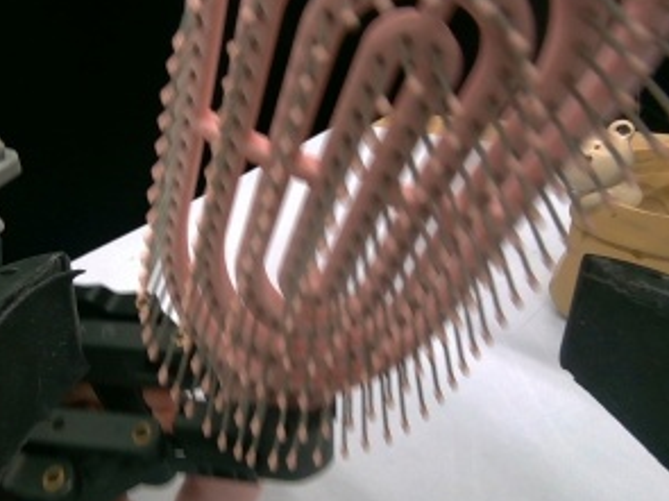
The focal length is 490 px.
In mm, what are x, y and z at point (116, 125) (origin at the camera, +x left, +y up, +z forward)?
(477, 274, 1034)

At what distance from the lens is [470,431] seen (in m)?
0.229

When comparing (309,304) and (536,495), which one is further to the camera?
(536,495)

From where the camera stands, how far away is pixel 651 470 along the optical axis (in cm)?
20.4

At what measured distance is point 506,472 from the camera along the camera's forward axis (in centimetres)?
21.0

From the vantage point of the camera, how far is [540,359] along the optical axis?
0.850 feet

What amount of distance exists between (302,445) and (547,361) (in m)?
0.180

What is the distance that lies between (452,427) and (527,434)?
31 millimetres

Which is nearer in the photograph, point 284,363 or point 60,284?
point 60,284

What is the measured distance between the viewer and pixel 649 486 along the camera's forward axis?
0.652ft

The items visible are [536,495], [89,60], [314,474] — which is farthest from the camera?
[89,60]

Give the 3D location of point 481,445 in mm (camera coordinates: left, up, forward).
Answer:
(-64, -85, 223)

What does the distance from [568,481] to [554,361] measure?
0.217ft

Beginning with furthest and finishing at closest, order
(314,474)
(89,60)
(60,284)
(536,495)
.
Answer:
1. (89,60)
2. (536,495)
3. (314,474)
4. (60,284)

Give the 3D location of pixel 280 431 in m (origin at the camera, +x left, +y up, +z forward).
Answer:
(0.013, -0.043, 0.115)

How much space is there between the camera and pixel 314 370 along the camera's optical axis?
117 mm

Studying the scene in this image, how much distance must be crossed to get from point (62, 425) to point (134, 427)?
0.75 inches

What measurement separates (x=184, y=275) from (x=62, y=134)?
100.6 cm

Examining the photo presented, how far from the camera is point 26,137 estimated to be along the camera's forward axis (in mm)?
887

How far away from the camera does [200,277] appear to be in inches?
4.34

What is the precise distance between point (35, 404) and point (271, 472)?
0.236ft

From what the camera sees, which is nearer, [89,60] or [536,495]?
[536,495]

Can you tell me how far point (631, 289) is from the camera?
0.269 ft
